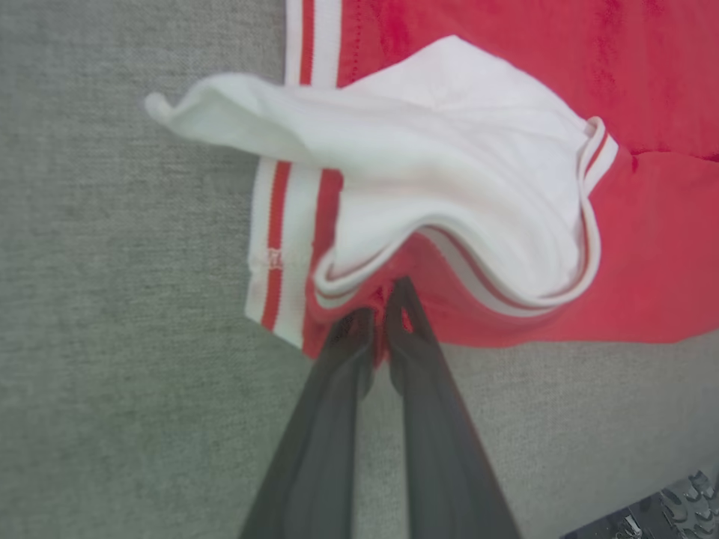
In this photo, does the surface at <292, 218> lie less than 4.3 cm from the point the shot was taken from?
no
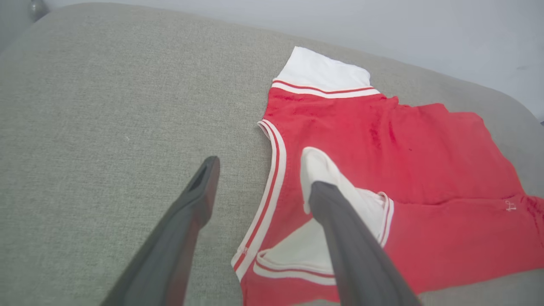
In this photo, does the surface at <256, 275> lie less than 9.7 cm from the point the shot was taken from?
no
